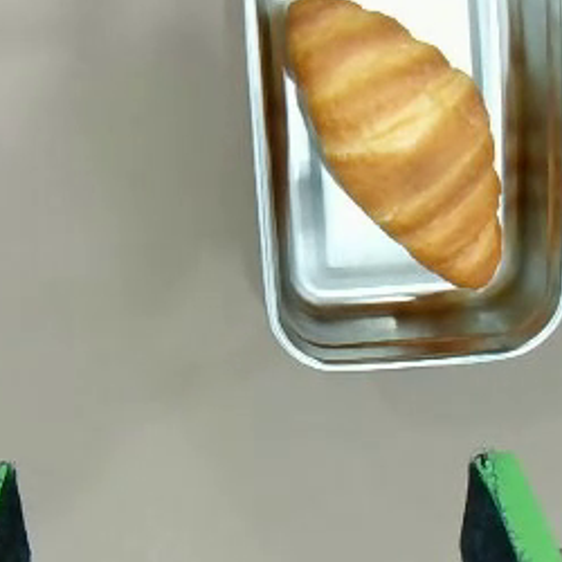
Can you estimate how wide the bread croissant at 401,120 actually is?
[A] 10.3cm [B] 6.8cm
[B]
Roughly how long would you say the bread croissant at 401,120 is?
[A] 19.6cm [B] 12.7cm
[B]
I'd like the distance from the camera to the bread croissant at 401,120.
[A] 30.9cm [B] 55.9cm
[A]
